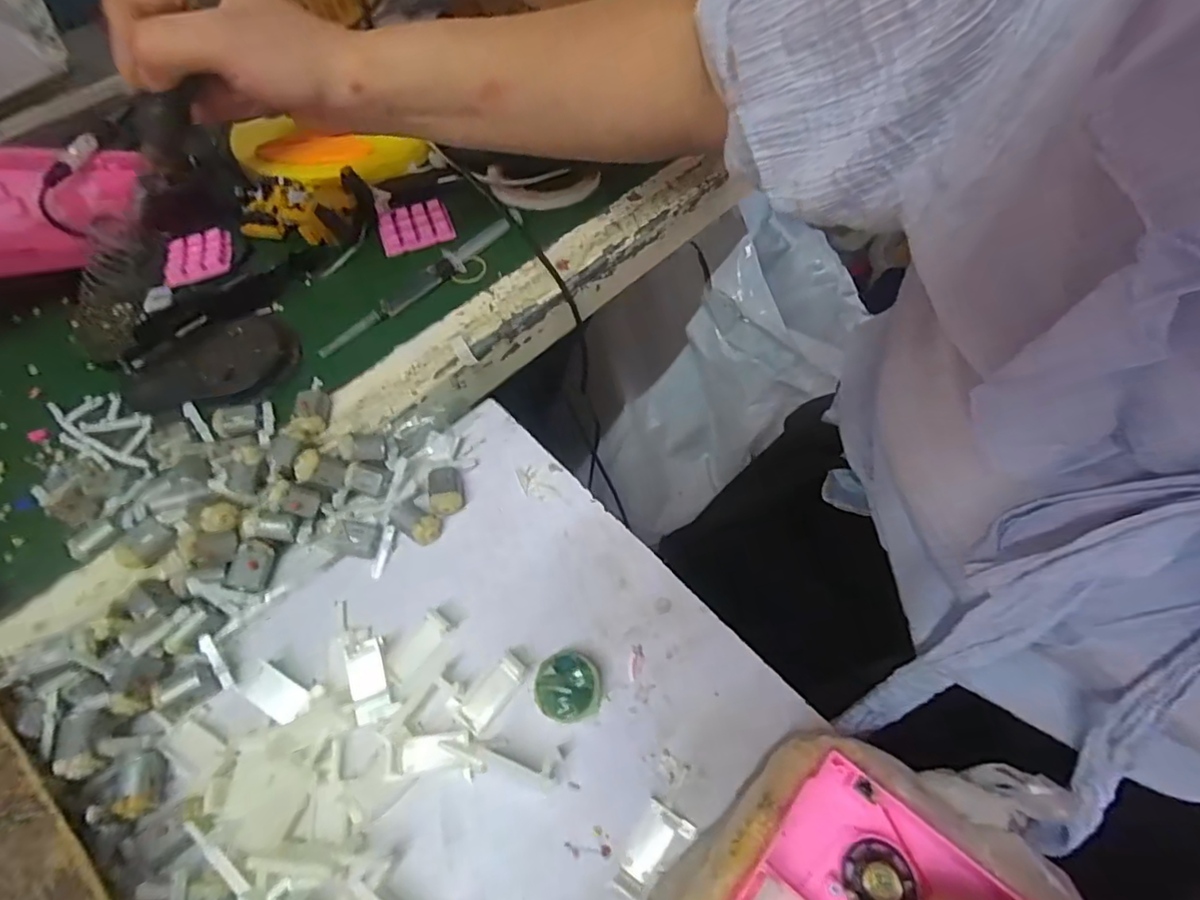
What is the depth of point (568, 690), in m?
0.288
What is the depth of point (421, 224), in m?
0.483
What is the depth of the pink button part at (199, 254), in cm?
46.9
